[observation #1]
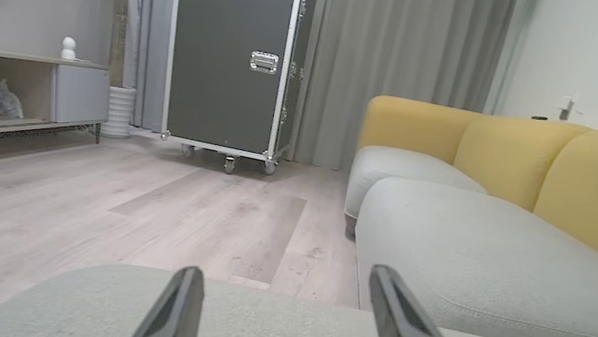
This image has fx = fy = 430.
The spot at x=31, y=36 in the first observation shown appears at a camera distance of 257 cm.
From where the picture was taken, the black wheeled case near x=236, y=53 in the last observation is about 262 cm away.
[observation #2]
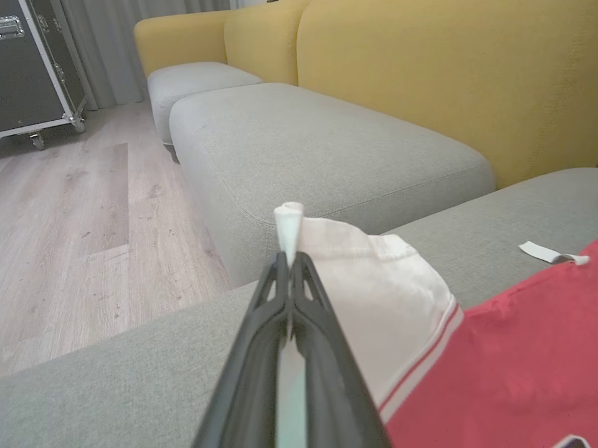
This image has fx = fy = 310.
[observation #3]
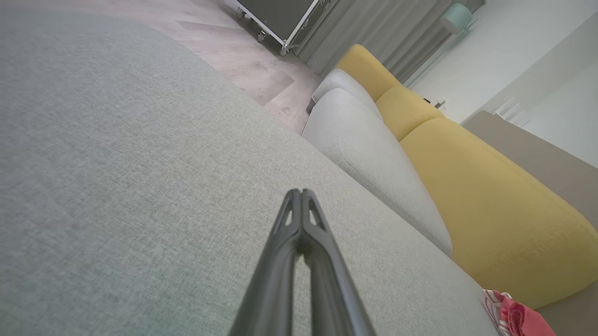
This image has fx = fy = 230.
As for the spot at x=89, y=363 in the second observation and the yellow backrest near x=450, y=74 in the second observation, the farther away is the yellow backrest near x=450, y=74 in the second observation.
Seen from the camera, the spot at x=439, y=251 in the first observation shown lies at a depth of 78 cm.
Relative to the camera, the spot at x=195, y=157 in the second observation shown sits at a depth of 82 cm.
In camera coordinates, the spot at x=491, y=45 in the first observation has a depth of 361 cm.
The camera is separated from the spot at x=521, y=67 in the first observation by 308 cm.
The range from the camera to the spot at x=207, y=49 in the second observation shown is 228 cm.
